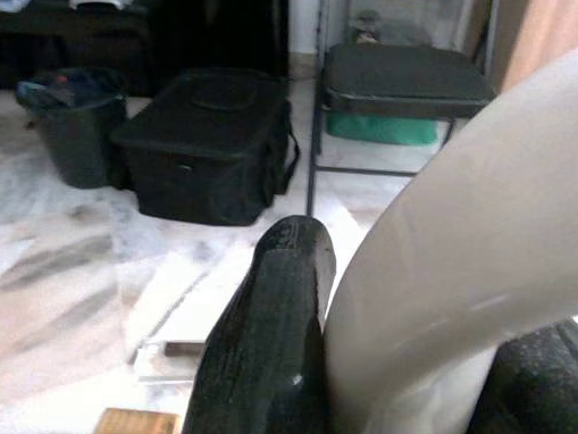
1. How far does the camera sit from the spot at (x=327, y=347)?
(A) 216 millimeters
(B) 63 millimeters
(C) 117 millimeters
(B)
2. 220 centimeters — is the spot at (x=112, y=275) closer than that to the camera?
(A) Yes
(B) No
(A)
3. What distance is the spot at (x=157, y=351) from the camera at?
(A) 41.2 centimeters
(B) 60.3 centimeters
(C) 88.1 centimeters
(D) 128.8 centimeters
(C)
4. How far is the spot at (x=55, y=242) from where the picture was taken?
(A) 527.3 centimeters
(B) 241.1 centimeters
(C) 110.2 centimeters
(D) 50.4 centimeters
(C)
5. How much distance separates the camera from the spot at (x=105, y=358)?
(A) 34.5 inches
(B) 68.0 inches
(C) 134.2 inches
(A)
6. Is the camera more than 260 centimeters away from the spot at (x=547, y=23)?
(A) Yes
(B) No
(B)
